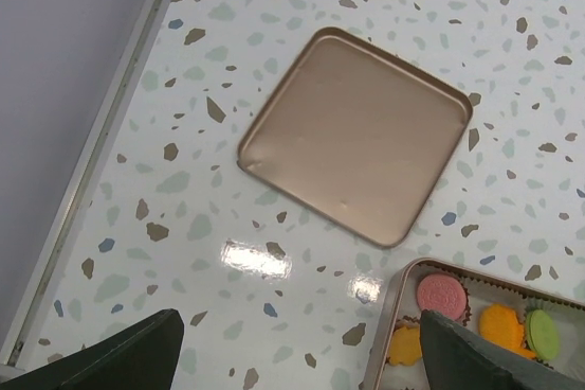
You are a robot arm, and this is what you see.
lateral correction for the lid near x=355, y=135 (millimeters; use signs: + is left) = -44
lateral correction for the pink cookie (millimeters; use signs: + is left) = -112
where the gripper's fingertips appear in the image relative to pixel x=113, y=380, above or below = above
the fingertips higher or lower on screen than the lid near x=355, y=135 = lower
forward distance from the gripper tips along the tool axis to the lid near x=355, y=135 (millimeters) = 282
